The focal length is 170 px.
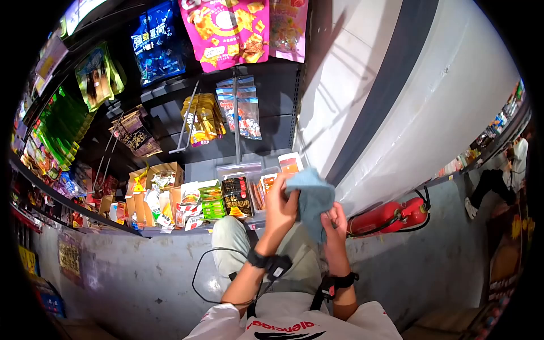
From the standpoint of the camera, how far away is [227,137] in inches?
33.87

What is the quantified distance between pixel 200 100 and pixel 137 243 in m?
1.085

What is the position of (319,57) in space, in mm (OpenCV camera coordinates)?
(148, -403, 470)

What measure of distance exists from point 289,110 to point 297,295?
2.485 ft

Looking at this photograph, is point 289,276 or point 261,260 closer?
point 261,260

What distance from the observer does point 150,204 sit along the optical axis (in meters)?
0.731

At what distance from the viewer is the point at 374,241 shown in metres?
0.889

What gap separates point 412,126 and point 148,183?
3.697ft

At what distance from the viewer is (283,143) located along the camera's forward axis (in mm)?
971

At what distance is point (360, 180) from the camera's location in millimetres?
398

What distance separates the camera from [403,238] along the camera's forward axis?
0.899 meters

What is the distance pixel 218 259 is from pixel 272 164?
56.6 cm

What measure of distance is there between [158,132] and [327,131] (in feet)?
2.332

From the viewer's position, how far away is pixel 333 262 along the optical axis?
36.1 cm

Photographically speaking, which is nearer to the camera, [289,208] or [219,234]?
[289,208]

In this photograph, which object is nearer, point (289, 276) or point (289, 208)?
point (289, 208)

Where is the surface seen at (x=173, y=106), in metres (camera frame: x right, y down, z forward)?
(-0.414, -0.287, 0.578)

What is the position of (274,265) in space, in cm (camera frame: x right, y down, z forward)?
(0.0, 18.6, 33.5)

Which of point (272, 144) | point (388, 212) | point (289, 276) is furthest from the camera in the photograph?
point (272, 144)

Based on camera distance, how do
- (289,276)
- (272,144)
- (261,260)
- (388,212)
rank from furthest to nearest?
(272,144)
(388,212)
(289,276)
(261,260)

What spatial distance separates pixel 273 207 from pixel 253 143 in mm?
639

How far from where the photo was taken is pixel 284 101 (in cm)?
69.1

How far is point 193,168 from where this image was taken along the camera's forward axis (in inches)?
37.29
